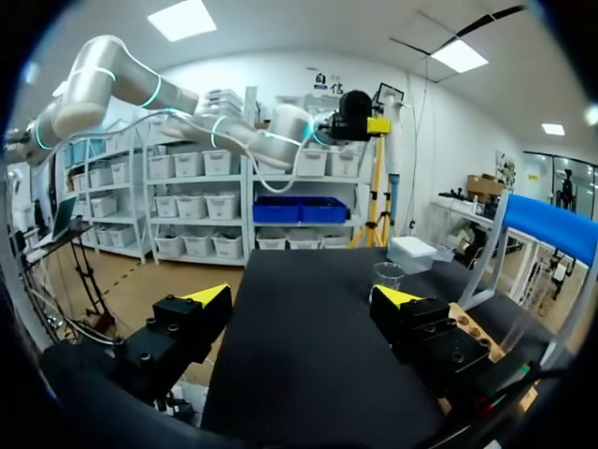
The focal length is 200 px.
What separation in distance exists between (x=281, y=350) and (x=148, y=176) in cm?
223.5

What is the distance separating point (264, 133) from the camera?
0.468 meters

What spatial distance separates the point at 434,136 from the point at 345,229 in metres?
1.919

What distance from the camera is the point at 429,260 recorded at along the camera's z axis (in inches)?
18.86

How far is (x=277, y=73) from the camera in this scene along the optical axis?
1.896m

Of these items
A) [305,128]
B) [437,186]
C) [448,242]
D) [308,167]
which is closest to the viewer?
[305,128]

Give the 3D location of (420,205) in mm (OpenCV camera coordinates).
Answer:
(1643, -182, 2420)

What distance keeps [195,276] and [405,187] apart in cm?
268.0

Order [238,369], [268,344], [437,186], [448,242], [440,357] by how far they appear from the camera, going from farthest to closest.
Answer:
[437,186] → [448,242] → [268,344] → [238,369] → [440,357]

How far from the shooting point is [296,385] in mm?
193

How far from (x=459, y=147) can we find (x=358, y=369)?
3.456 metres

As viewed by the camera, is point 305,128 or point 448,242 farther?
point 448,242

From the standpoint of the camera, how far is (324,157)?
1611mm

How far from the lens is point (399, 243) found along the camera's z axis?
20.82 inches

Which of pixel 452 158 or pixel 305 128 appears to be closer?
pixel 305 128

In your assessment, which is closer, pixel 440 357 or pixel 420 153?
pixel 440 357

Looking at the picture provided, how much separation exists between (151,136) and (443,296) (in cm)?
245.6

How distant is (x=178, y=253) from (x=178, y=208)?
19.47 inches

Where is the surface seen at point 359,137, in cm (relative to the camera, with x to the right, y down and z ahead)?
(11.6, -16.8, 37.3)

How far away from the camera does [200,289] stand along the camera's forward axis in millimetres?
1507

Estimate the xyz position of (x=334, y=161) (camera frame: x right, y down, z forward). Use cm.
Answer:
(27.7, -50.6, 169.3)

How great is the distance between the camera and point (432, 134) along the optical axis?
2201 mm

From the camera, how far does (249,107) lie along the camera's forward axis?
1514 millimetres
